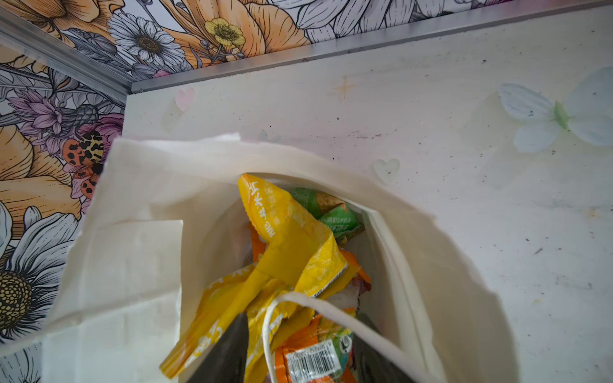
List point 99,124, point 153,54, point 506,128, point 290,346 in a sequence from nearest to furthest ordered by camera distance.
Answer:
1. point 290,346
2. point 506,128
3. point 153,54
4. point 99,124

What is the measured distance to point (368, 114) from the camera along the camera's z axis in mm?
314

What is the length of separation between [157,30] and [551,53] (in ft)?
1.870

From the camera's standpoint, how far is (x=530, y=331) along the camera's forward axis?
0.767 feet

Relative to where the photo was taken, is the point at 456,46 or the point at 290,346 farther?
the point at 456,46

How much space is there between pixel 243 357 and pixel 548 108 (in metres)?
0.381

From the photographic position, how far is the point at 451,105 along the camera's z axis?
27.9 centimetres

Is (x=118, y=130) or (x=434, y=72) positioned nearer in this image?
(x=434, y=72)

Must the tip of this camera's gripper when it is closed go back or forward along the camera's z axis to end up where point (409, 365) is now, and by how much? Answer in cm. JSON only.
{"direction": "back", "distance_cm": 2.3}

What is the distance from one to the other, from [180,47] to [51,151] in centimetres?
33.6

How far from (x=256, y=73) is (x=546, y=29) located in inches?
15.54

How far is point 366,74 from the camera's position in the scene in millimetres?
320

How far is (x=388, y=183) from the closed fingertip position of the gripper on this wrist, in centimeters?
24.6

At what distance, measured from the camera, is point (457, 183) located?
10.59 inches

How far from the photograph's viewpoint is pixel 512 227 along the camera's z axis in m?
0.247

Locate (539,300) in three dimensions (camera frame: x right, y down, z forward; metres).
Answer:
(0.261, 0.099, 0.233)

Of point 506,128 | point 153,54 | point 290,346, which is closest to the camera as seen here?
point 290,346

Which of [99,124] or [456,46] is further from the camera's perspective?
[99,124]

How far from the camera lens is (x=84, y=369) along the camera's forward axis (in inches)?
3.77

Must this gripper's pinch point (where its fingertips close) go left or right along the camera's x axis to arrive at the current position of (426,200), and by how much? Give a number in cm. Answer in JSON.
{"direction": "right", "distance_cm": 16.5}

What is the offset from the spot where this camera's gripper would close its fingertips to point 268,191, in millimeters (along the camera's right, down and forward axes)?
(-20, -57, 51)

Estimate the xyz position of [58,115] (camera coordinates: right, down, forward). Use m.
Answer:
(-0.507, -0.175, 0.450)

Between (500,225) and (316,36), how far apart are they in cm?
37.1

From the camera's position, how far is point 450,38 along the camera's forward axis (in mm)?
286

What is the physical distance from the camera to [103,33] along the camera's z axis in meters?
0.396

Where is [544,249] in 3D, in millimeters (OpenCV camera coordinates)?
(269, 47, 236)

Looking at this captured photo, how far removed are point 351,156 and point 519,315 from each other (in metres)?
0.260
